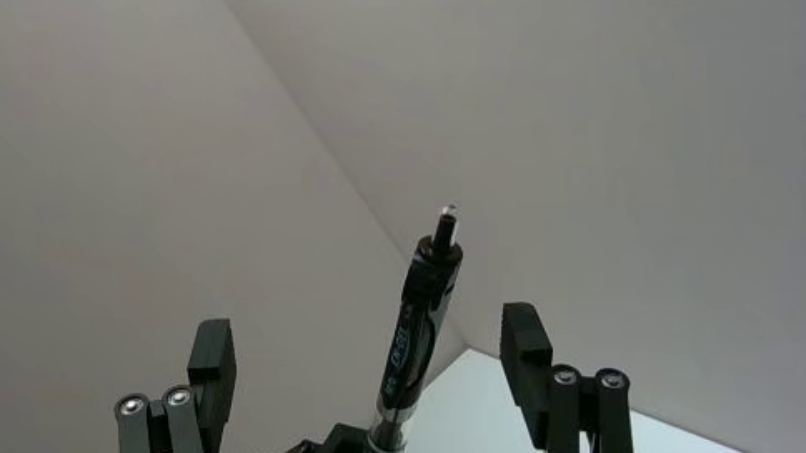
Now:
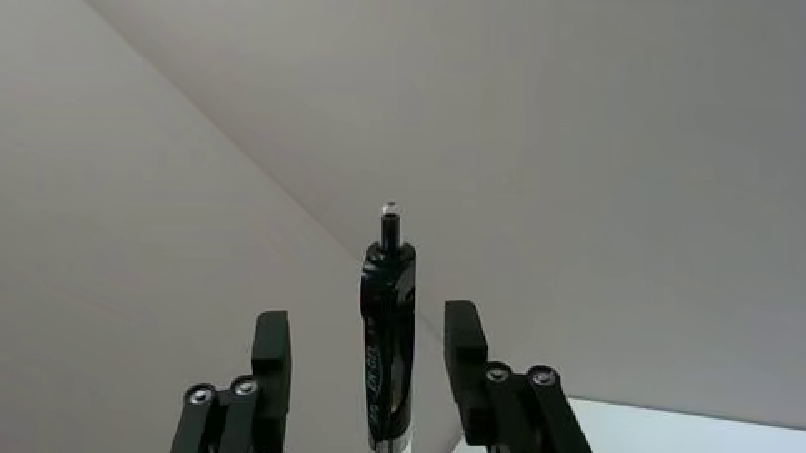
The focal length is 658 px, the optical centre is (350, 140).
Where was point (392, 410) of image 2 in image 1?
[407, 384]
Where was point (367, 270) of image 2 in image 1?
[416, 261]
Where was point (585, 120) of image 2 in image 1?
[626, 129]
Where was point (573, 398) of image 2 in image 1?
hidden
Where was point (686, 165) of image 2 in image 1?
[714, 195]
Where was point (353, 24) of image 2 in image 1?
out of view
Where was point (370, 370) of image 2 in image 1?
[396, 348]
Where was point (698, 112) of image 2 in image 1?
[741, 149]
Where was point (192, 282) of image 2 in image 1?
[203, 188]
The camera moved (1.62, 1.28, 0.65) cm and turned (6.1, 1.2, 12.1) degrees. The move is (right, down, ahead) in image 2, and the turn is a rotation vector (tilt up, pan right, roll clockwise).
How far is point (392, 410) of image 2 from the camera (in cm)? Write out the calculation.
Same point in image 1: (407, 384)
Lens distortion: small
Without the rotation = (407, 384) rotated by (-6.1, -1.2, -12.1) degrees = (455, 449)
Disparity in x = 455 - 392 = 63 px
Pixels from centre = 455 - 350 = 105 px
Depth = (focal length · move right - pixels from centre · move ahead) / disparity = (658 · 1.62 - 105 · 0.65) / 63 = (1065.96 - 68.25) / 63 = 997.71 / 63 = 15.8 cm
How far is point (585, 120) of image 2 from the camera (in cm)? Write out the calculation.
Same point in image 1: (626, 129)
Lens distortion: small
Without the rotation = (626, 129) rotated by (-6.1, -1.2, -12.1) degrees = (609, 143)
Disparity in x = 609 - 585 = 24 px
Pixels from centre = 609 - 350 = 259 px
Depth = (focal length · move right - pixels from centre · move ahead) / disparity = (658 · 1.62 - 259 · 0.65) / 24 = (1065.96 - 168.35) / 24 = 897.61 / 24 = 37.4 cm
